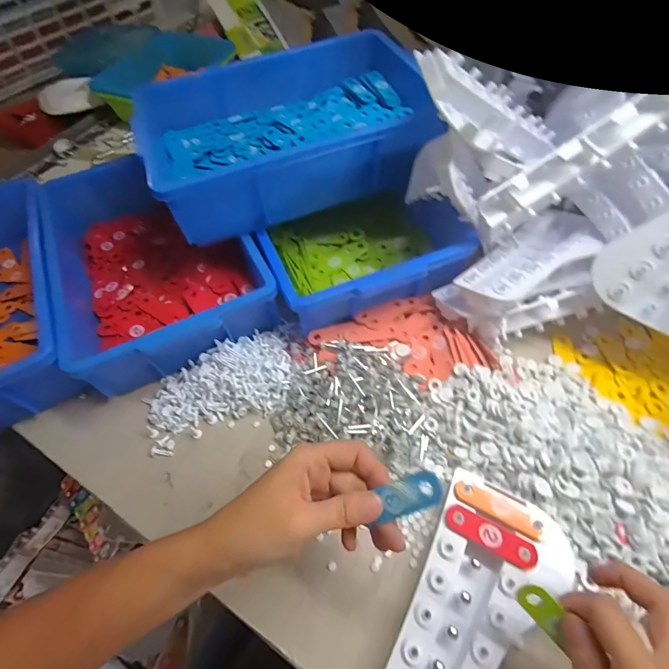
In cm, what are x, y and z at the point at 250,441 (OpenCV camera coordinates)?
(-10.0, 12.7, 43.8)

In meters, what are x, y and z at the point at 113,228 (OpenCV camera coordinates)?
(-0.367, -0.176, 0.618)

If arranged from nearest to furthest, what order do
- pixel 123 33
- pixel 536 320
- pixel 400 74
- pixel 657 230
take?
pixel 657 230
pixel 536 320
pixel 400 74
pixel 123 33

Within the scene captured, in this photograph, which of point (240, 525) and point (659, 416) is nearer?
point (240, 525)

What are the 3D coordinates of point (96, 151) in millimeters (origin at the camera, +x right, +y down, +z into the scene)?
(-478, -368, 744)

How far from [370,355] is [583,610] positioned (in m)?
0.283

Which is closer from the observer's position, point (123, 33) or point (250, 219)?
point (250, 219)

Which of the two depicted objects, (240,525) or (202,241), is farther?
(202,241)

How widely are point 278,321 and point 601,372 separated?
41.2 cm

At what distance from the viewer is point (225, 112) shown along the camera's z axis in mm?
553

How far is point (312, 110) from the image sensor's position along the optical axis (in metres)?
0.554

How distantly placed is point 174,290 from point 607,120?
53.9 centimetres

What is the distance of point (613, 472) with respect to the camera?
361 millimetres

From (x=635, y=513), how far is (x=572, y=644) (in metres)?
0.160

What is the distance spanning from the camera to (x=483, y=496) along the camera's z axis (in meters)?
0.358

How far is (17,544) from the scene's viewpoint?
2.807ft

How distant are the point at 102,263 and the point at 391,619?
1.975ft

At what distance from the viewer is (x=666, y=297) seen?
40.0 cm

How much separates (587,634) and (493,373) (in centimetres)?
24.8

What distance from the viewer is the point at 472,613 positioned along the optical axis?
31.4 centimetres

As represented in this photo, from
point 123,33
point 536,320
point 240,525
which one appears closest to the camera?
point 240,525

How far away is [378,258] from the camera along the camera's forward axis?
54.8cm

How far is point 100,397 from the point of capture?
0.464m
